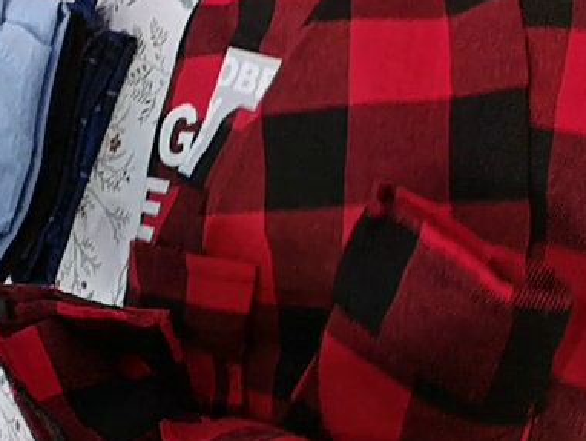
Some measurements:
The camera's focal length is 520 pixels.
Which one is deeper in the image, point (128, 82) or point (221, 91)? -> point (128, 82)
Point (155, 406): less than 0.09 m from camera? Yes or no? -> No.
How far apart are point (221, 91) and point (467, 283) in real space, point to point, in metres? -> 0.175
Give me the difference in range between point (135, 80) and point (562, 412), the first being farther. (Unit: metres) -> 0.221
